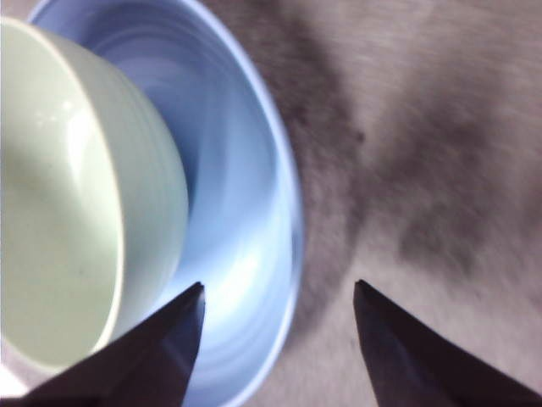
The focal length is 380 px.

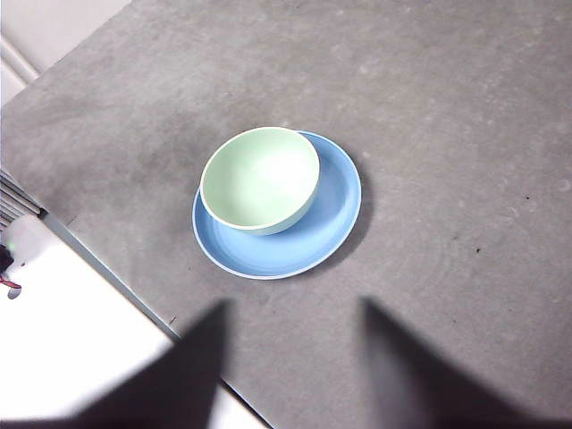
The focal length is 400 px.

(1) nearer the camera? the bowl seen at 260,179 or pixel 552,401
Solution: That's pixel 552,401.
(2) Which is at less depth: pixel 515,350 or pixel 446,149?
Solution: I'd say pixel 515,350.
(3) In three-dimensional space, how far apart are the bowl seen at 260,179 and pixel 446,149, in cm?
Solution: It comes to 22.2 cm.
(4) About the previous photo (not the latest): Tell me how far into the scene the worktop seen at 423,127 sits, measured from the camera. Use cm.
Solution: It's roughly 12.5 cm from the lens.
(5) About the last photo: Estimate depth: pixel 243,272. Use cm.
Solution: That's 42.9 cm.
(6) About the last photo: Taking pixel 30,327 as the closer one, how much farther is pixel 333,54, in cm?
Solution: 12.1 cm.
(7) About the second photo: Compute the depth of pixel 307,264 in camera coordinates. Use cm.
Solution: Pixel 307,264 sits about 42.5 cm away.
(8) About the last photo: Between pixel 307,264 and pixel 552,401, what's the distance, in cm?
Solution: I get 24.3 cm.
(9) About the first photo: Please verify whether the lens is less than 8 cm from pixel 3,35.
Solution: no
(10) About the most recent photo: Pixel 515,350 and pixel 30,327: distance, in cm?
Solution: Approximately 51.6 cm.
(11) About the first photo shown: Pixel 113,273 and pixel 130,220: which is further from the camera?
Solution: Pixel 113,273, by depth.
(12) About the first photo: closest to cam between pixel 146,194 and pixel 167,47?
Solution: Looks like pixel 146,194.
